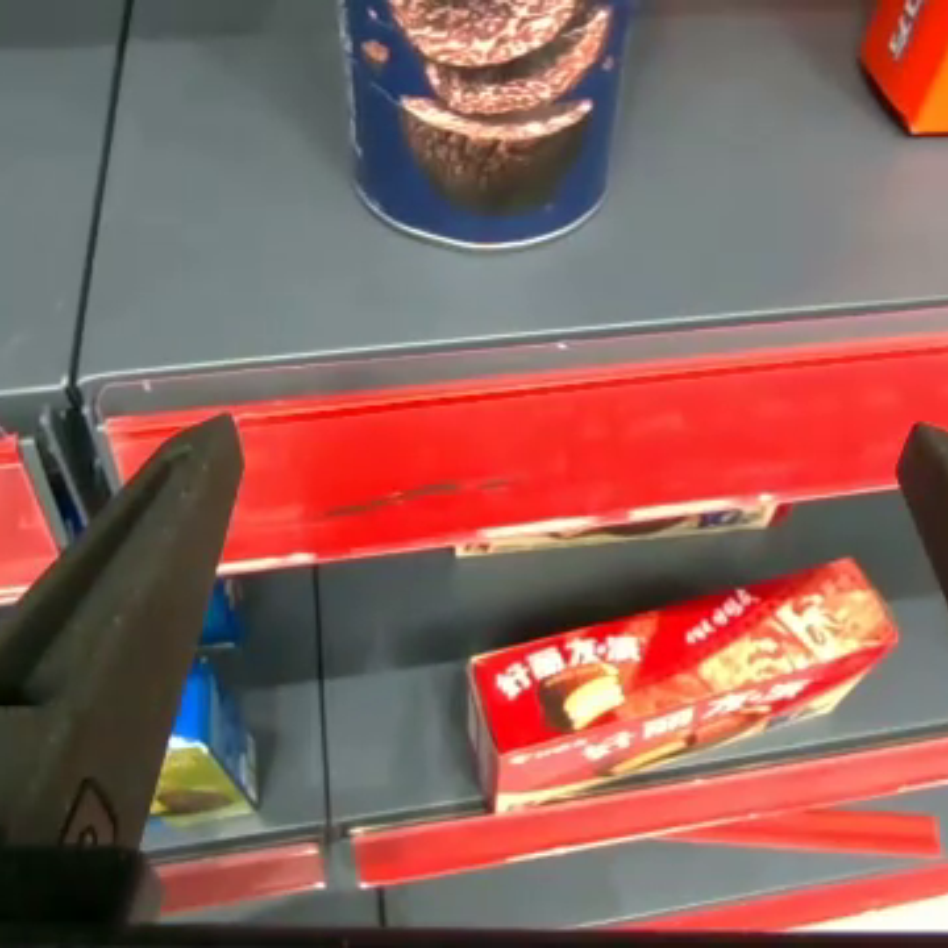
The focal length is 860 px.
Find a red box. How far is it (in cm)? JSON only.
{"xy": [675, 685], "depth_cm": 45.1}
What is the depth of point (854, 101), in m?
0.256
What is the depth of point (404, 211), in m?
0.211
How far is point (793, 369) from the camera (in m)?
0.208
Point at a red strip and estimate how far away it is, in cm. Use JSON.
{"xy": [730, 425], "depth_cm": 21.4}
